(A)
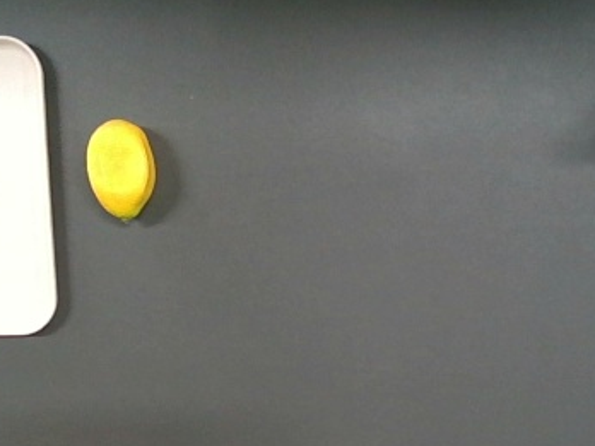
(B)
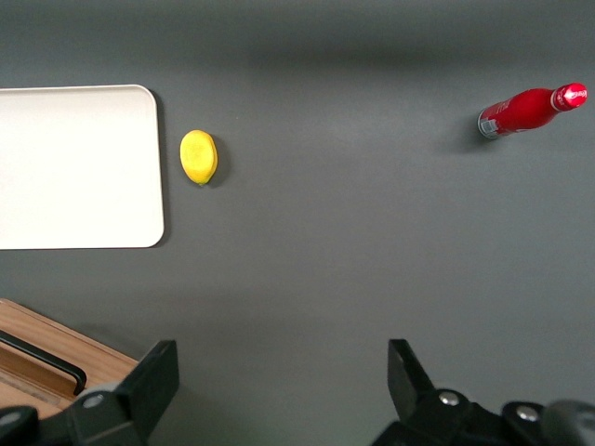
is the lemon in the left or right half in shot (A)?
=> Left
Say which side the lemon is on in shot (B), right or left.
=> Left
